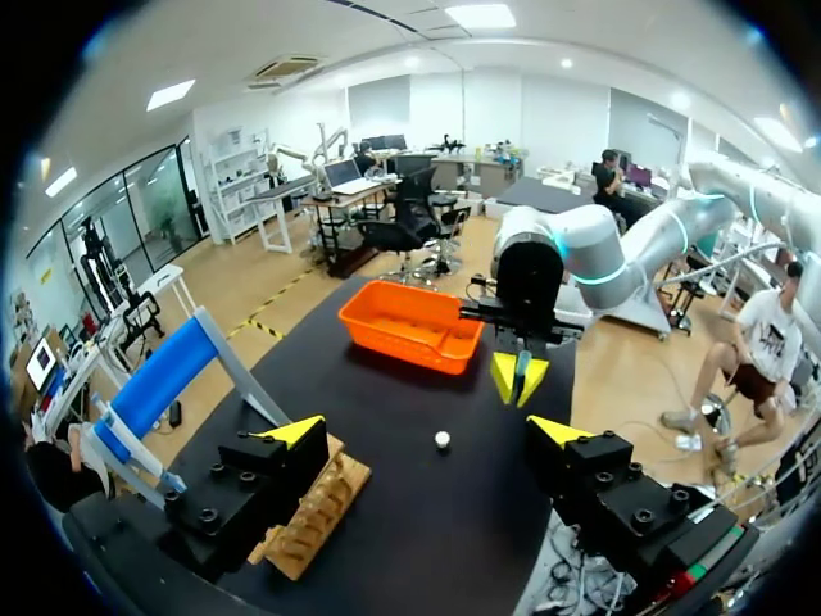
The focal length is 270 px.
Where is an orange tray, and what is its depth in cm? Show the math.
Position in the image: (408, 324)
Endpoints: (345, 304), (477, 342)
Size in the image = √((477 − 345)² + (342 − 304)²) = 137 px
True size ≈ 31.2 cm
Distance = focal length × true size / size in the image = 270 × 31.2 / 137 = 61.5 cm
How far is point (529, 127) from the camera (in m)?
3.537
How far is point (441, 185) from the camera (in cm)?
370.3
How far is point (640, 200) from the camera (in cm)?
294.8
